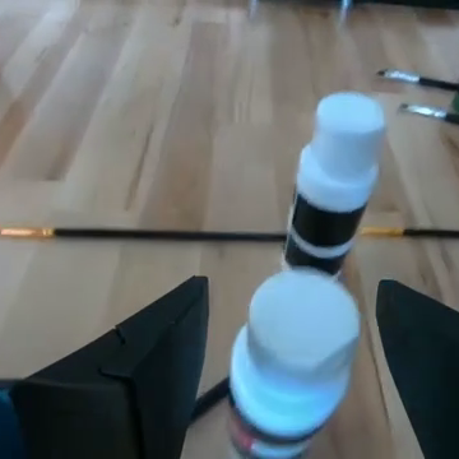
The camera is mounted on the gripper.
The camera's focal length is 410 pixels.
- To slide the small white-capped paint bottle at (293,357) away from the thin paintbrush at (168,235), which way do I push it, left or right, from the camera's view?
= right
- Moving leftward in the image from the small white-capped paint bottle at (293,357), is the gripper heading away from or toward the thin paintbrush at (168,235)?
= toward
